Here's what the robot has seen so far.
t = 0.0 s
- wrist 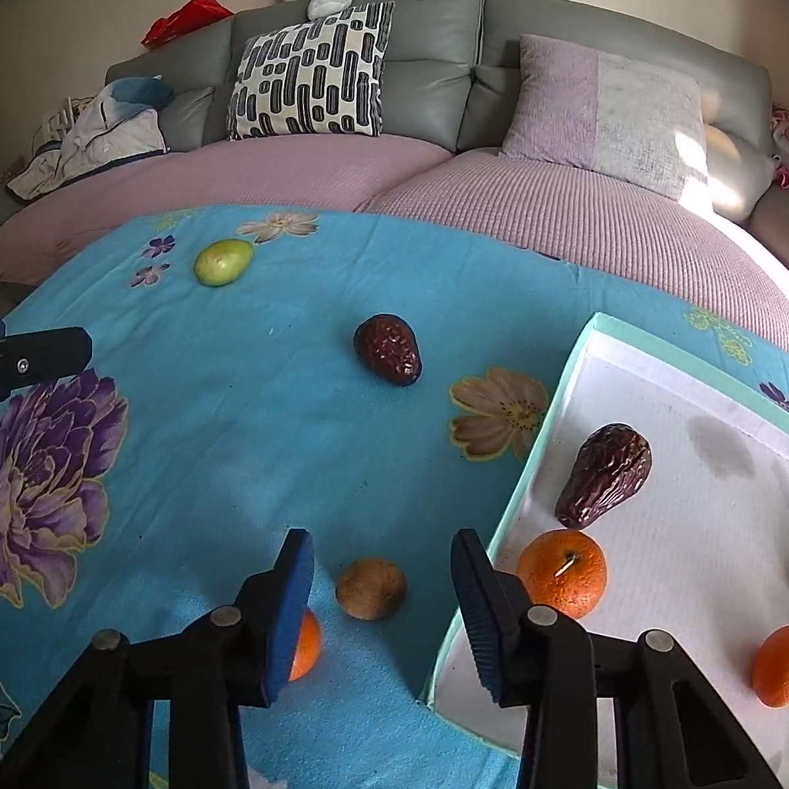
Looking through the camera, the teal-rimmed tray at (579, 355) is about 202 millimeters away.
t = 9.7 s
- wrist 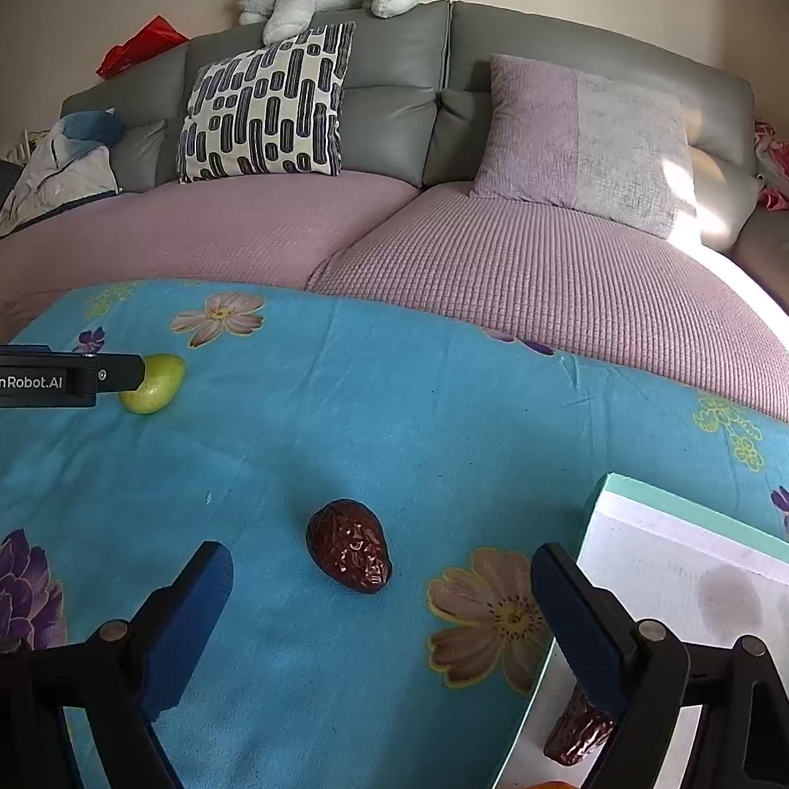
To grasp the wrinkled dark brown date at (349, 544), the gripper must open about 33 millimeters.
